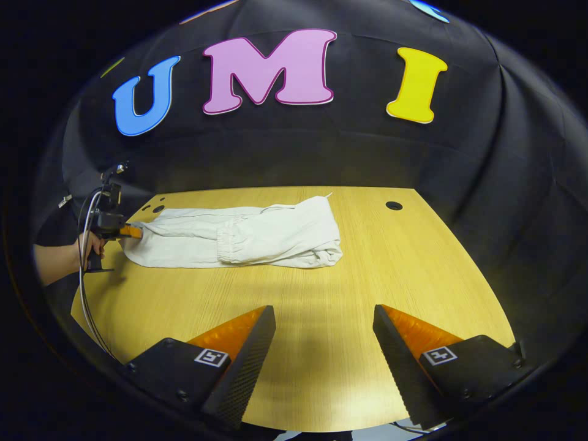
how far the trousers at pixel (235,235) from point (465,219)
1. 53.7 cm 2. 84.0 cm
2. 84.0 cm
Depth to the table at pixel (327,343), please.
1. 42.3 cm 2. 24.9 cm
2. 24.9 cm
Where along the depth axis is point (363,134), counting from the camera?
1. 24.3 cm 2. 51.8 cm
2. 51.8 cm
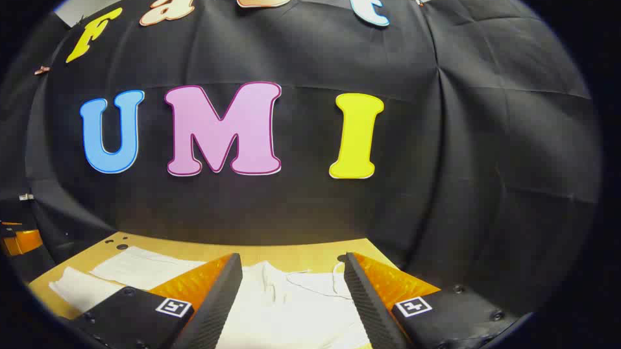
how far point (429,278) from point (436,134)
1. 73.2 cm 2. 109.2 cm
1. 73.2 cm
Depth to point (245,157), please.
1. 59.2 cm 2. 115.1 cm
1. 59.2 cm
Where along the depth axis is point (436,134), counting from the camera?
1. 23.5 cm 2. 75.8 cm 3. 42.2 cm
2. 75.8 cm
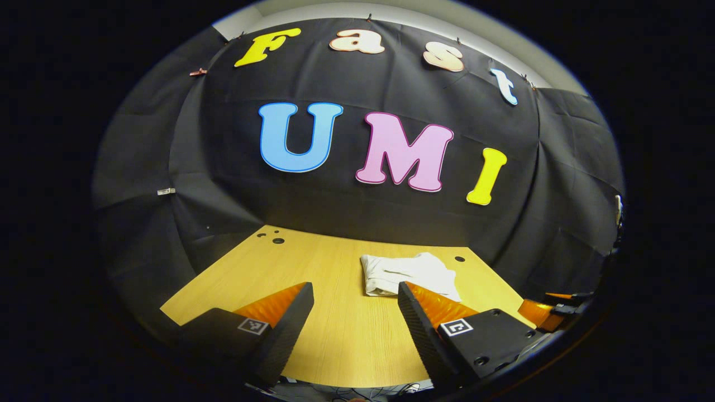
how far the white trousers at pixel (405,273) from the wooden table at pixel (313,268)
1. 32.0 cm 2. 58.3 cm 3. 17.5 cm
1. 32.0 cm
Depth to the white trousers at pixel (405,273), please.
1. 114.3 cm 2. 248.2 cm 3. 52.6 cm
3. 52.6 cm
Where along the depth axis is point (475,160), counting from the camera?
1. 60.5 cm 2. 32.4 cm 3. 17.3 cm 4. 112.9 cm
1. 60.5 cm
